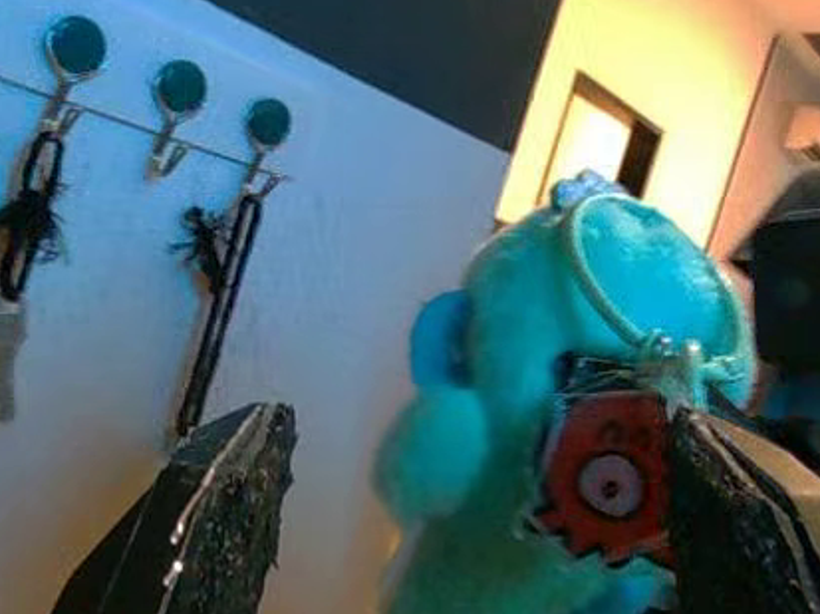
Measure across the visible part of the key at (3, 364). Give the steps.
Physical size ≈ 4.3 cm
Edges: (3, 299), (3, 422)
Size in pixels = 422 - 299 = 123 px
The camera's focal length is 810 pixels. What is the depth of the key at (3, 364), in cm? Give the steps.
Depth = focal length * physical size / size in pixels = 810 * 4.3 / 123 = 28.3 cm
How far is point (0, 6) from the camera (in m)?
0.25
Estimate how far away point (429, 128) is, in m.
0.40
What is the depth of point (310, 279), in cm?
36.1
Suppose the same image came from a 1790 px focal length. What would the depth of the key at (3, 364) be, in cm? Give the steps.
Depth = focal length * physical size / size in pixels = 1790 * 4.3 / 123 = 62.6 cm
